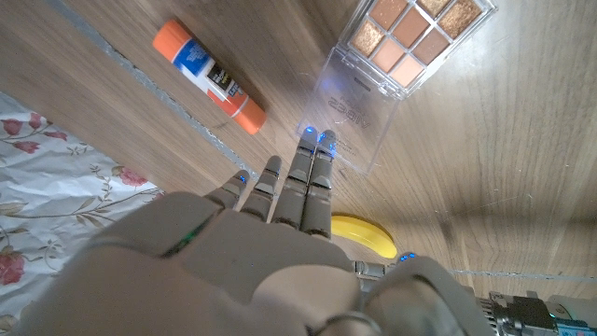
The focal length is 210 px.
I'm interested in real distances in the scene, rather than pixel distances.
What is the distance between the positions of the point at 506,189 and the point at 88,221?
621 mm

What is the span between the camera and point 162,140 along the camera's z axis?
313mm

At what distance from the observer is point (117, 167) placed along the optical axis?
0.41 m

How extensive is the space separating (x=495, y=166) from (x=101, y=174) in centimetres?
59.6

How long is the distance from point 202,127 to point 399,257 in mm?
444

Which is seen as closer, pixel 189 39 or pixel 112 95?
pixel 189 39

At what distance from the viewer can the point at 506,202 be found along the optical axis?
252mm

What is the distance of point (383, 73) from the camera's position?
16.8 cm

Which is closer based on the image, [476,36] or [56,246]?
[476,36]

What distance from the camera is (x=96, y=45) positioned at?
0.21 m

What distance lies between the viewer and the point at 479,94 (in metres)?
0.17

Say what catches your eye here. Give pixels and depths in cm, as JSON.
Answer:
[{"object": "glue stick", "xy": [210, 75], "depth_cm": 18.4}]

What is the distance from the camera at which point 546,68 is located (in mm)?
145

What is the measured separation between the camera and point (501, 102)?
6.59 inches

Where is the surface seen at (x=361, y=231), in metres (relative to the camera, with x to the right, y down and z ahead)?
(0.099, 0.087, 0.349)

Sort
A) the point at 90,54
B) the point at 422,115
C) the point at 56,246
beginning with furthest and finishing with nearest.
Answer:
1. the point at 56,246
2. the point at 90,54
3. the point at 422,115

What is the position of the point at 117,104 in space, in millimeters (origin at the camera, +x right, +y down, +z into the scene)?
(-242, -86, 273)

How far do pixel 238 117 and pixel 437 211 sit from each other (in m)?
0.29
